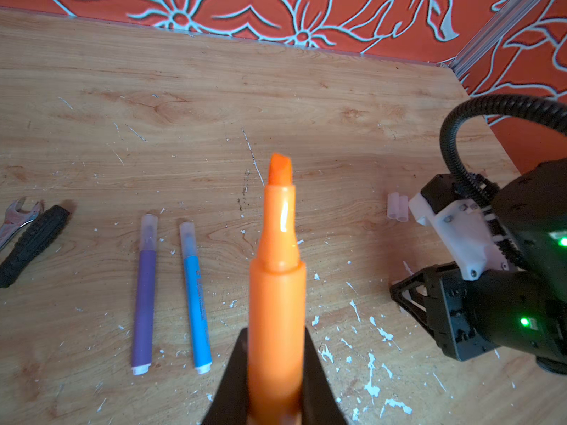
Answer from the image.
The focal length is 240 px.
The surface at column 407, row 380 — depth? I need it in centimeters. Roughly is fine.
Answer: Approximately 28 centimeters
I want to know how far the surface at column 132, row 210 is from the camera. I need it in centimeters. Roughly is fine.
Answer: Approximately 25 centimeters
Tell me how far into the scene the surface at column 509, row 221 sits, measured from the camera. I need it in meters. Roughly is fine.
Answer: Approximately 0.15 meters
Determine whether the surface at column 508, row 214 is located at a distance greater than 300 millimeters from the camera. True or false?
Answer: False
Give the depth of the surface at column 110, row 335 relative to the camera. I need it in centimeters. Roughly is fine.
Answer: Approximately 21 centimeters
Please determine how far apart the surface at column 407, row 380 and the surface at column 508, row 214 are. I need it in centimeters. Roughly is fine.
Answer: Approximately 21 centimeters
